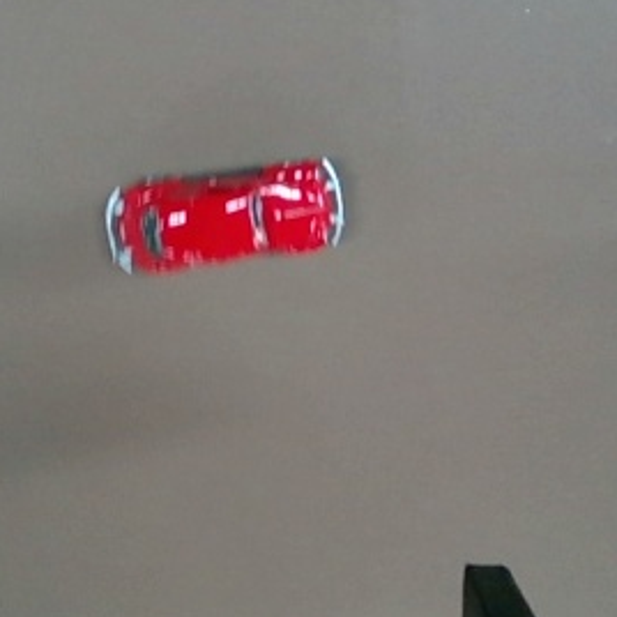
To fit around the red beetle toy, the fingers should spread 1.7 inches.
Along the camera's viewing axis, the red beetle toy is 16.8 inches out.
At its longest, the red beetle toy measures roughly 4.7 inches.
